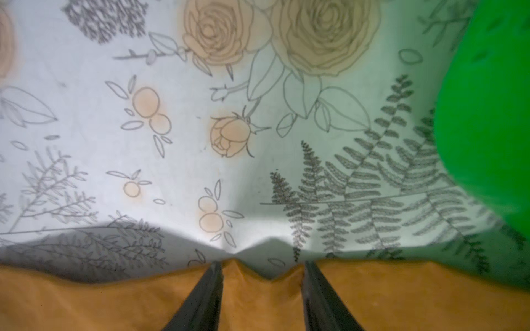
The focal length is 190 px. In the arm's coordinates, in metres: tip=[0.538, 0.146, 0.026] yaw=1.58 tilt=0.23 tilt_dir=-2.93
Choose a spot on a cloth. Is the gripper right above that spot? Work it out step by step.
Cloth: pixel (212, 130)
Going straight down, the gripper lands at: (263, 261)
Gap right in the image ≈ -0.022 m
Gap up in the image ≈ 0.066 m
Image right, in the arm's axes = (cos(yaw), sin(yaw)) = (cos(1.58), sin(1.58)) = (-0.009, 1.000)
Image up, in the arm's axes = (-sin(yaw), cos(yaw)) = (-1.000, -0.009)
Move = gap right × image right + gap up × image up = -0.022 × (-0.009, 1.000) + 0.066 × (-1.000, -0.009) = (-0.066, -0.023) m
New position = tip + move = (0.538, 0.146) + (-0.066, -0.023) = (0.472, 0.123) m
Distance to move = √((-0.066)² + (-0.023)²) = 0.070 m
Lined up (within 0.02 m)? 0.070 ≥ 0.02, so no
